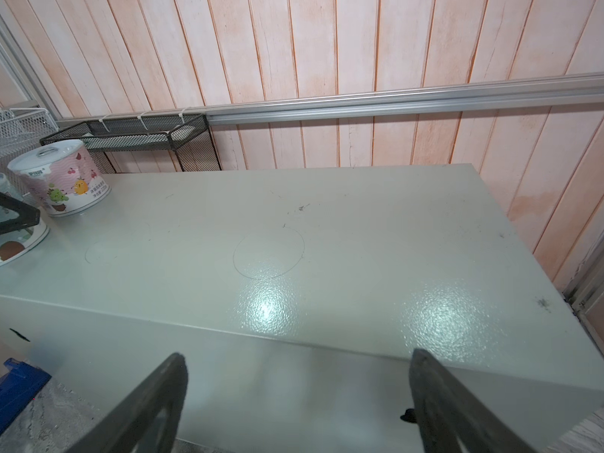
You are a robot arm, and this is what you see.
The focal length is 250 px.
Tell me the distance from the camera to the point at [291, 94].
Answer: roughly 47.9cm
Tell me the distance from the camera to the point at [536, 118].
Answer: roughly 40.9cm
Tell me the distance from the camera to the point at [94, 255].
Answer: roughly 23.2cm
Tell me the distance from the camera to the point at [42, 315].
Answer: roughly 21.1cm
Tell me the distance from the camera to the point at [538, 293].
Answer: roughly 15.4cm
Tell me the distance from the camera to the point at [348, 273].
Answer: roughly 18.2cm
